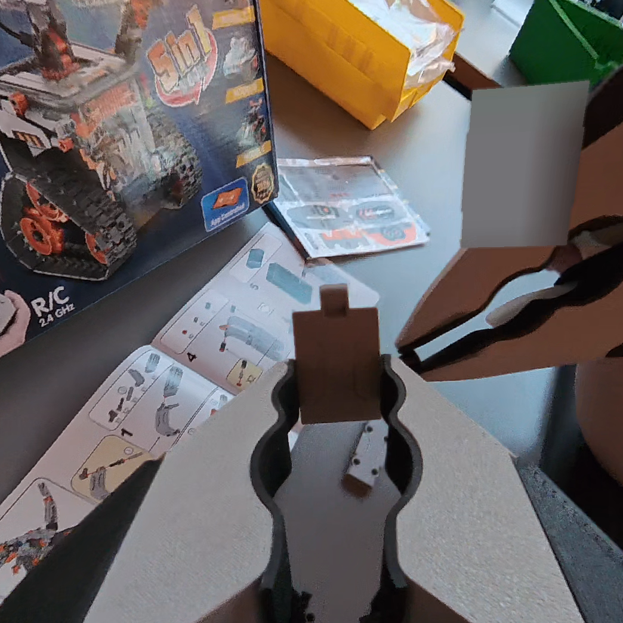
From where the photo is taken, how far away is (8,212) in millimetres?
276

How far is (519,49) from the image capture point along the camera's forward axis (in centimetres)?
96.0

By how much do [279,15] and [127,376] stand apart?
504 millimetres

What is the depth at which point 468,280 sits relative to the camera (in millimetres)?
150

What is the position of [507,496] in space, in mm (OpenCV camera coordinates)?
(35, 33, 78)

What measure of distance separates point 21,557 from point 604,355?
29.0 centimetres

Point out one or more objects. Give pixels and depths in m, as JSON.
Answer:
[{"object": "green bin", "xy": [558, 39], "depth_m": 0.870}, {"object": "sticker sheet", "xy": [347, 207], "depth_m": 0.539}, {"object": "small grey brick", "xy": [366, 460], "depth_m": 0.345}, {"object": "open instruction booklet", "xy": [167, 412], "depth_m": 0.308}, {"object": "blue toy robot box", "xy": [18, 113], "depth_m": 0.274}]

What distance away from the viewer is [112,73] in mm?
311

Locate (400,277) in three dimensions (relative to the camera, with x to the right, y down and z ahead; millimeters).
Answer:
(93, -28, 504)

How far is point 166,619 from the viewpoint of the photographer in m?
0.060

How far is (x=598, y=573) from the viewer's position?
0.204 ft

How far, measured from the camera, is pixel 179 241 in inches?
14.85

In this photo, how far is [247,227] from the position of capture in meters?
0.469
